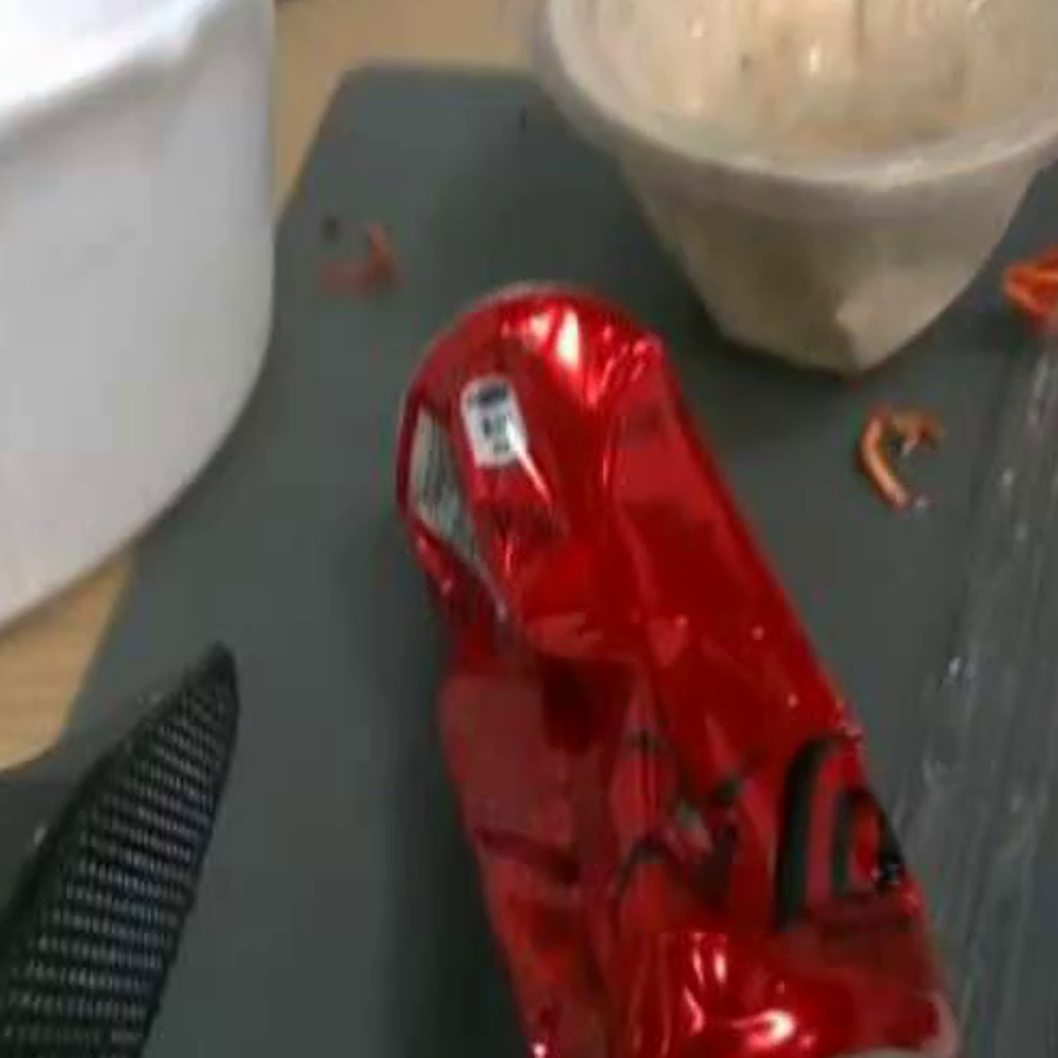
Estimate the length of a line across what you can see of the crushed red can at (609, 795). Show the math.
Actual span: about 6.3 cm
Edges: (465, 829), (858, 739)
Apparent span = sqrt((858 - 465)^2 + (829 - 739)^2) = 403 px
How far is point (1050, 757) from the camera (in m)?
0.210
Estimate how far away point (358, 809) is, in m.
0.207
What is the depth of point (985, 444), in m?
0.272
